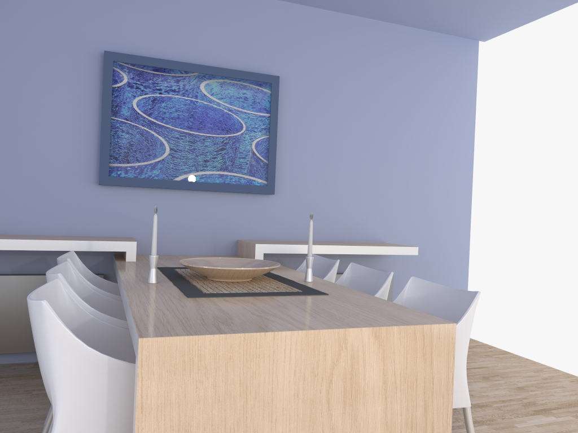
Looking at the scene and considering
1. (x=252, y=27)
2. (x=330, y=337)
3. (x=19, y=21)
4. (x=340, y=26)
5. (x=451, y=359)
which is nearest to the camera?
(x=330, y=337)

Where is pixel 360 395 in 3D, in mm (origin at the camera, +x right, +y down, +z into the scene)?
(219, 545, 1522)

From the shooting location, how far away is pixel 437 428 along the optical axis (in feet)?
5.33

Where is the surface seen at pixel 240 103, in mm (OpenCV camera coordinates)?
(-357, -837, 3701)

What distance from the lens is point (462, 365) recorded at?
1855 mm

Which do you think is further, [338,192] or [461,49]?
[461,49]

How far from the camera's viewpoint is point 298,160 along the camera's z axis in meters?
3.95

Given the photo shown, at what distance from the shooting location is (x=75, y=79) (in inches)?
132

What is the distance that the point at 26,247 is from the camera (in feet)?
9.41

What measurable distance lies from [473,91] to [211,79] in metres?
2.42

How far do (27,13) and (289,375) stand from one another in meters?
3.06

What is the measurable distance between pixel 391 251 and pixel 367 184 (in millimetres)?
694

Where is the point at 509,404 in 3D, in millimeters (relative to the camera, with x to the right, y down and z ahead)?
(1279, 1093, 2905)

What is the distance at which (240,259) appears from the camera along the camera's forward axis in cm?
270

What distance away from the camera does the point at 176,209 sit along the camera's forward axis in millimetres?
3621

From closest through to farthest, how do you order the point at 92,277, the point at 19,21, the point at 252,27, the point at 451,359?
the point at 451,359 < the point at 92,277 < the point at 19,21 < the point at 252,27

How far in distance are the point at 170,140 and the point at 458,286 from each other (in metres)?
2.83

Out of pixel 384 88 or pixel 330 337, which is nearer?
pixel 330 337

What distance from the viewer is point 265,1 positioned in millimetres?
3823

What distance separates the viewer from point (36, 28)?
10.7 ft

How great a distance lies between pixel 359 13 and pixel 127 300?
319cm

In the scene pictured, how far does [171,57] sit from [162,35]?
0.16m

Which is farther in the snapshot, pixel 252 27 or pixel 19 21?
pixel 252 27
